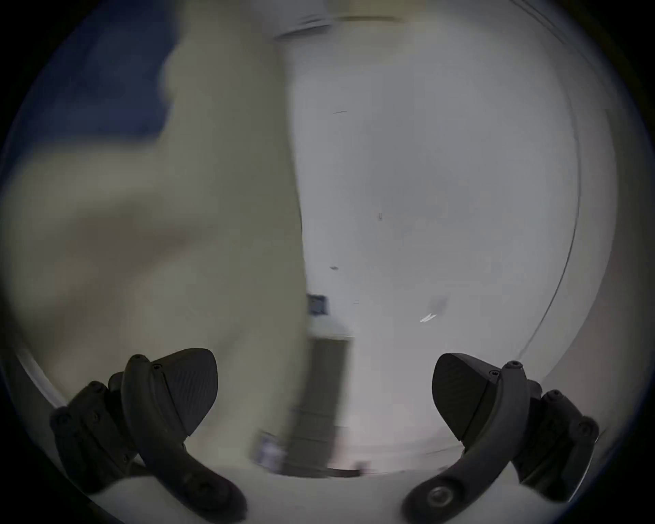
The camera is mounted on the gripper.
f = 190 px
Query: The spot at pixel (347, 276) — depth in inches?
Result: 50.2 inches
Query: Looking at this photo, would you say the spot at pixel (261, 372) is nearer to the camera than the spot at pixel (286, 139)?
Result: Yes
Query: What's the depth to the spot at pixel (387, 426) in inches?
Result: 70.8 inches
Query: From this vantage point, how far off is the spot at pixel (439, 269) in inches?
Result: 46.4 inches
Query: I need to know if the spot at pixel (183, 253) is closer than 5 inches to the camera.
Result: No
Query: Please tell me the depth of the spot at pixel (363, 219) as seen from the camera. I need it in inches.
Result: 43.6 inches
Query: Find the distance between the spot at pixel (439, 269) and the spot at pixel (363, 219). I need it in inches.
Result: 25.0 inches
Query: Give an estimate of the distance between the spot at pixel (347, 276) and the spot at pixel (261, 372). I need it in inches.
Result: 32.6 inches
